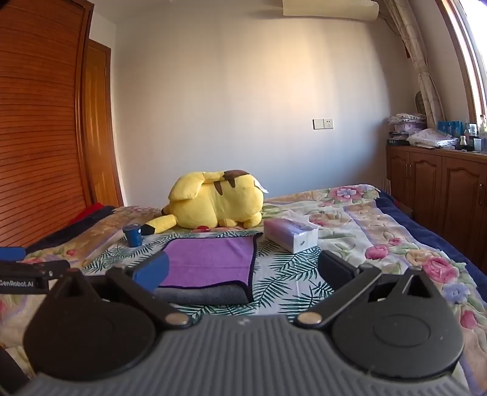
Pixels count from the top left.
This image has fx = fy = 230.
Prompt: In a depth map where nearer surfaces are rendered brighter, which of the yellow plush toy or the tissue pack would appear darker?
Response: The yellow plush toy

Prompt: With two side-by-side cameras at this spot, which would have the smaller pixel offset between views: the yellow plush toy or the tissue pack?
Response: The yellow plush toy

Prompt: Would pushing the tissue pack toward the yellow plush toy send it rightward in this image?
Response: No

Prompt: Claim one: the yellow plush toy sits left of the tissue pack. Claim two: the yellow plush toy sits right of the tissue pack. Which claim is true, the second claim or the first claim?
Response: The first claim

